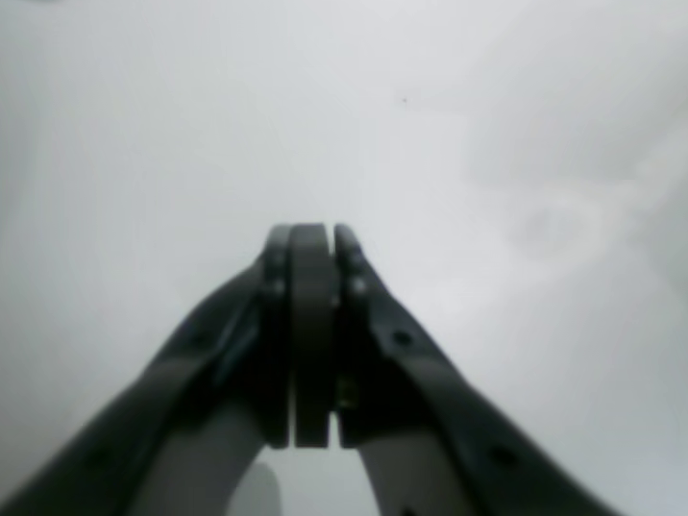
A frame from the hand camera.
How long would a straight line from the surface at column 132, row 354 to the surface at column 444, row 148 be in centimeters? -> 19.7 cm
How much is the distance from the surface at column 505, row 270 to the surface at column 208, row 186 in centimeters? -> 16.4 cm
Give me the range from the camera to the surface at column 444, row 148. Measure in centimeters. -> 29.7 cm
is the surface at column 425, row 197 more distant from the lens than the surface at column 132, row 354
True or false? -> true
What's the distance between the surface at column 612, row 194 and the surface at column 100, row 322 in centimeters? -> 27.1 cm
Check whether the distance from the camera to the surface at column 100, row 322 exceeds 50 cm. True or false? -> false
